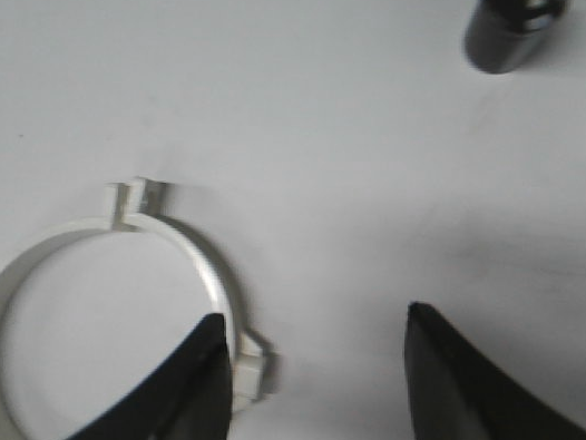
> Looking at this photo, what's the depth of point x=264, y=289?
Options: 24.5cm | 39.7cm
24.5cm
> In this image, is point x=241, y=52 over 14cm away from the camera?
Options: Yes | No
Yes
> camera to point x=74, y=398 distance pls
Options: 25.3cm | 38.7cm | 10.7cm | 16.5cm
25.3cm
> What's the depth to point x=411, y=213?
Options: 47.1cm | 23.8cm
23.8cm
> How far is point x=143, y=326 from me, looking through this camera?
Options: 25.1cm | 74.8cm | 43.4cm | 129.2cm
25.1cm
